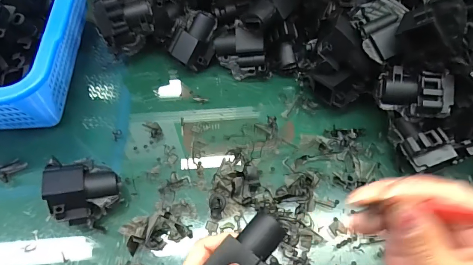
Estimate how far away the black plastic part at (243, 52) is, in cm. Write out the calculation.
Edge pixels: (236, 27), (247, 78)
Physical size: about 7.2 cm
Size in the image = sqrt((247 - 236)^2 + (78 - 27)^2) = 52 px
Focal length: about 330 px
Distance = focal length * physical size / size in the image = 330 * 7.2 / 52 = 45.7 cm
